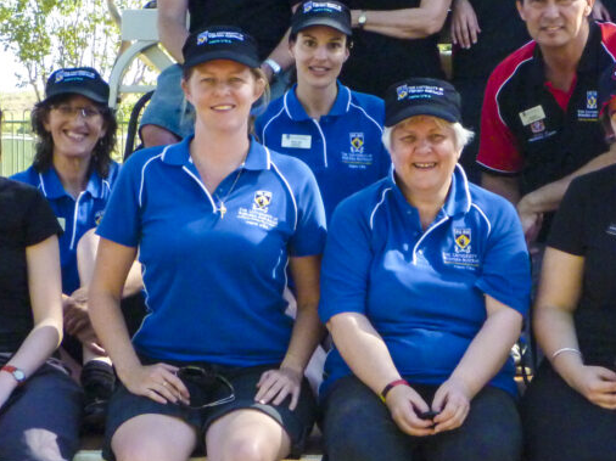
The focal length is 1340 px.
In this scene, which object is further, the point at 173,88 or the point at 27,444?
the point at 173,88

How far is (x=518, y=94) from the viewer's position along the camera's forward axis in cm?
473

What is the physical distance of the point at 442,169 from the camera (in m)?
3.91

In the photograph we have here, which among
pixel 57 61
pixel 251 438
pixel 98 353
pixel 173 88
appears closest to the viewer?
pixel 251 438

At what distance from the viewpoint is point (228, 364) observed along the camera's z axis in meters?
3.88

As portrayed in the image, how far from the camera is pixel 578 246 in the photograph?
12.7ft

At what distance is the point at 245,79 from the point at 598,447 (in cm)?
150

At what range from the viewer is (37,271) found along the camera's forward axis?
4.04 metres

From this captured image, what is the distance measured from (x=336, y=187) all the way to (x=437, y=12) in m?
0.93

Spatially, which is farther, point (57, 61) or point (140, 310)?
point (57, 61)

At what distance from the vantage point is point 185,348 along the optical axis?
12.8 ft

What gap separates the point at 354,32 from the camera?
5.31 m

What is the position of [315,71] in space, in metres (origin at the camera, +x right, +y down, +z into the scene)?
(0.03, -0.56, 4.68)

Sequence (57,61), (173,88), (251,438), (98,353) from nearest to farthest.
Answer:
(251,438), (98,353), (173,88), (57,61)

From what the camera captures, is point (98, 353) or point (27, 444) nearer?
point (27, 444)

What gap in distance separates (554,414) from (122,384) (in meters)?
1.22

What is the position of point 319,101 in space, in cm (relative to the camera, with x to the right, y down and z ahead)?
(4, -46, 475)

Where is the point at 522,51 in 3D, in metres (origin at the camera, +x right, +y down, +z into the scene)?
(0.77, -0.64, 4.76)

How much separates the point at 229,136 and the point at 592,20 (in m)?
1.59

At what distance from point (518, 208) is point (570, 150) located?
276 mm

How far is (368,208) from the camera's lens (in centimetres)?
391

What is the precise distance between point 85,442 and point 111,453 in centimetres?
35

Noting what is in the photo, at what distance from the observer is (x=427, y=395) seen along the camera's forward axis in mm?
3710
